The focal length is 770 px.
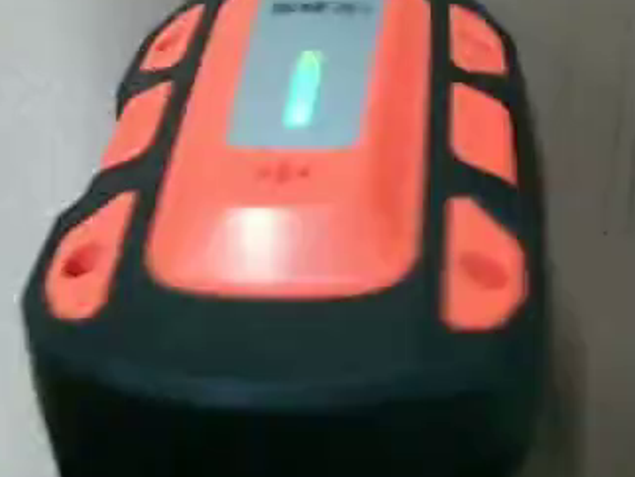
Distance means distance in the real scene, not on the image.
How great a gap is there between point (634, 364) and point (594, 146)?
55mm

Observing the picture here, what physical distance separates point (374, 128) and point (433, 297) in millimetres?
24

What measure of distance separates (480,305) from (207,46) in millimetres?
57

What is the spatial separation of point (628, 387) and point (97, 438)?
143mm

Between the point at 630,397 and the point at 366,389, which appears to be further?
the point at 630,397

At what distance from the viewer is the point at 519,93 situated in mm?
158

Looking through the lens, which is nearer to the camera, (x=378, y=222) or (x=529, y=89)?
(x=378, y=222)

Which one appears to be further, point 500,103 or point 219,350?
point 500,103

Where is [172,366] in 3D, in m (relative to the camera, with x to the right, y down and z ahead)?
(-0.013, 0.012, 0.072)

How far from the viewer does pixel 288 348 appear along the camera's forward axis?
7.2 cm

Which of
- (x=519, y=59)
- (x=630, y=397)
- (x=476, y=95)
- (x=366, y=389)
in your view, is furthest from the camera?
(x=630, y=397)

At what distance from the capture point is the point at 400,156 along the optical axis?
88 millimetres

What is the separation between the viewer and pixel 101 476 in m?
0.080

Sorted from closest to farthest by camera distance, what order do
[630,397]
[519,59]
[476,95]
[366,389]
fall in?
[366,389] → [476,95] → [519,59] → [630,397]

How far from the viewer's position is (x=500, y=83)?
0.353 feet

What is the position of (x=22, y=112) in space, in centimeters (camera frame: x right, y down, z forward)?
(-6.7, -2.9, 17.6)

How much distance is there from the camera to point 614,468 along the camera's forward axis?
0.191 meters

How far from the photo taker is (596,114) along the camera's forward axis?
0.519 ft

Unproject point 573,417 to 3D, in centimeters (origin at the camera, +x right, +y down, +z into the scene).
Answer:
(6.3, 4.4, 18.7)

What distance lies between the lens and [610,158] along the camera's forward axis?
0.161 metres

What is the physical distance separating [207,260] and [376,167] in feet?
0.070

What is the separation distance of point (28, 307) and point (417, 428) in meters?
0.041

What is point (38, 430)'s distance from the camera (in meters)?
0.210
